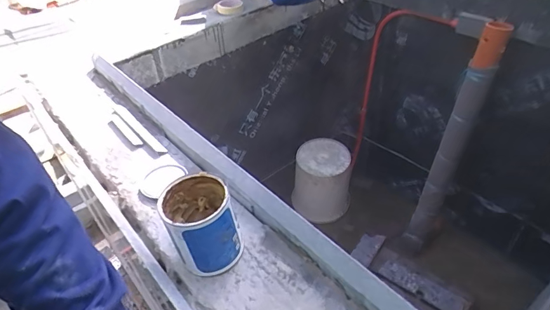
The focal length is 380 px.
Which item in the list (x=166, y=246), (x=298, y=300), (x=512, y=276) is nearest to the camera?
(x=298, y=300)

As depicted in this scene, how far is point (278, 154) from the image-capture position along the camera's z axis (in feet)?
6.36

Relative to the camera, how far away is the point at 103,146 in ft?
2.76

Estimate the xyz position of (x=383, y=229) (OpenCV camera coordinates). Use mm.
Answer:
(546, 371, 1901)

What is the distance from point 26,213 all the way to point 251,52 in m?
1.31

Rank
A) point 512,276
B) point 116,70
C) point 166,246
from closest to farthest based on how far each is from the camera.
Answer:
1. point 166,246
2. point 116,70
3. point 512,276

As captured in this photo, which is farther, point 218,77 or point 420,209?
point 420,209

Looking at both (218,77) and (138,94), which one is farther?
(218,77)

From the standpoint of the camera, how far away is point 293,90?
1.73 metres

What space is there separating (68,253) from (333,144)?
1.72 metres

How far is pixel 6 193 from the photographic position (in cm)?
30.8

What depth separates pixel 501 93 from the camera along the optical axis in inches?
60.74

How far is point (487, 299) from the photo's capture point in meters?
1.72

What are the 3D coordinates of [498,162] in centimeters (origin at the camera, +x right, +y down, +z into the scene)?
(95.8, 3.1, 162.7)

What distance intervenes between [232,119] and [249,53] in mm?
283

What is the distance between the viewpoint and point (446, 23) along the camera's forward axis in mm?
1575

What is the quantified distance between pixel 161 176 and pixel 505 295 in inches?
65.95

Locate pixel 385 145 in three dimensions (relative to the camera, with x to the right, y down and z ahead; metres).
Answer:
(0.617, -0.055, 2.122)

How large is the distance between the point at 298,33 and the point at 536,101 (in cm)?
98.2

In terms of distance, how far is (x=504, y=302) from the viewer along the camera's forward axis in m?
1.68

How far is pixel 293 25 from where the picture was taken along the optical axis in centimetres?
159.9

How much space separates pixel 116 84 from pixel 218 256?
67.7cm

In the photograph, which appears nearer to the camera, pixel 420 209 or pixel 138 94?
pixel 138 94
